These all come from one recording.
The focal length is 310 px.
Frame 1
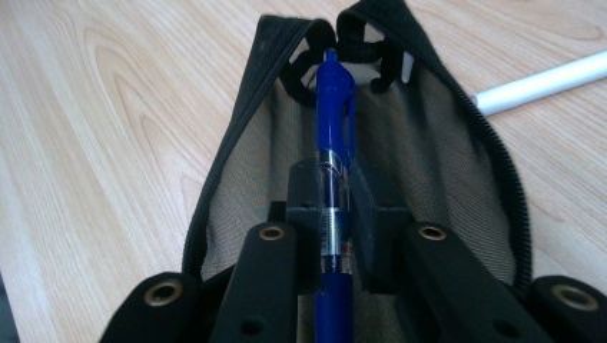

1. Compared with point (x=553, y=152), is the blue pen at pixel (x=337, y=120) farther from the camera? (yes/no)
No
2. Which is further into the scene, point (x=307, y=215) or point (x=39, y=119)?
Point (x=39, y=119)
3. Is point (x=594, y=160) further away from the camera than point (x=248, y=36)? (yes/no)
No
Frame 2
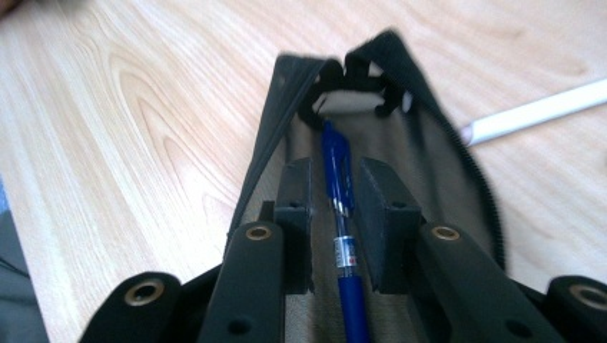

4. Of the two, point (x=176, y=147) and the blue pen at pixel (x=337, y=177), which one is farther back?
Point (x=176, y=147)
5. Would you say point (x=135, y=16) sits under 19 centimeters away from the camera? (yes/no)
No
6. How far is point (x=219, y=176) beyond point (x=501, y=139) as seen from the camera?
Approximately 2.9 centimeters
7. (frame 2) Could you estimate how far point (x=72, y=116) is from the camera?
Approximately 25.8 centimeters
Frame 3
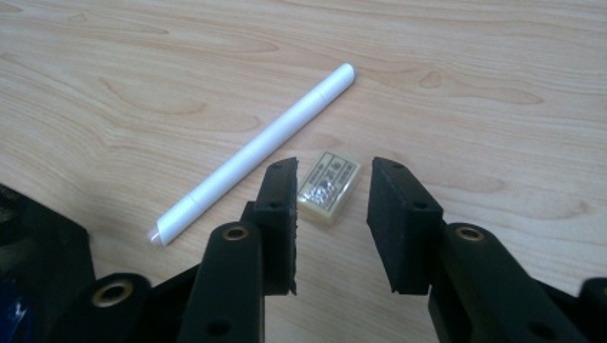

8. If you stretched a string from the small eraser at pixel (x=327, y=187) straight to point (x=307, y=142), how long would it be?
Approximately 3.9 centimeters
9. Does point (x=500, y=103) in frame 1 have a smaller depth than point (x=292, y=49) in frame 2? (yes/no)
Yes
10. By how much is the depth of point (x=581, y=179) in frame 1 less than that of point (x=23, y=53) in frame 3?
12.1 centimeters
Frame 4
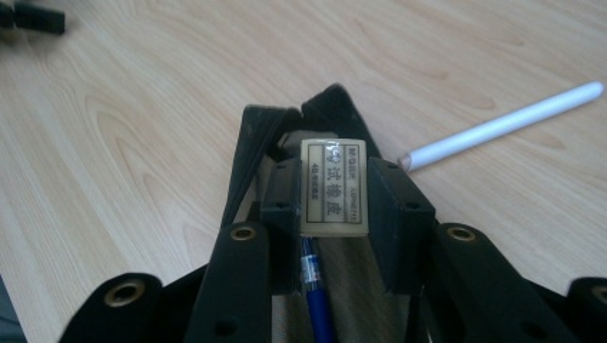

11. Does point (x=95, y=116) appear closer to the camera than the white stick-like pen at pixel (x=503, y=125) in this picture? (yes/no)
No
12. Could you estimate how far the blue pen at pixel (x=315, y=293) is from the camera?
Approximately 18.6 centimeters
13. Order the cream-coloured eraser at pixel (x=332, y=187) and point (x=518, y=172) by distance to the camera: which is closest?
The cream-coloured eraser at pixel (x=332, y=187)
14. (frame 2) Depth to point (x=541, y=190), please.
Approximately 16.3 centimeters
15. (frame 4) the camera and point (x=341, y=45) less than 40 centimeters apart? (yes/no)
Yes
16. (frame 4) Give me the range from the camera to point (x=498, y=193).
Approximately 20.2 centimeters
